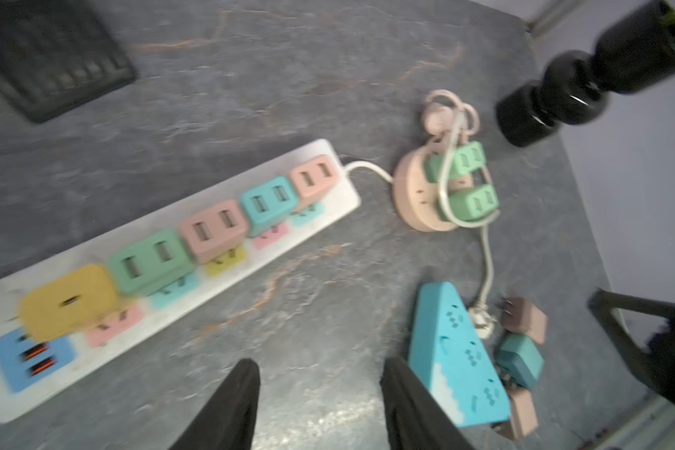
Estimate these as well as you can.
- the power strip located at (87, 346) horizontal offset from tool tip: 6 inches to the left
- fingertips to the power strip located at (87, 346) along approach axis: 2 inches
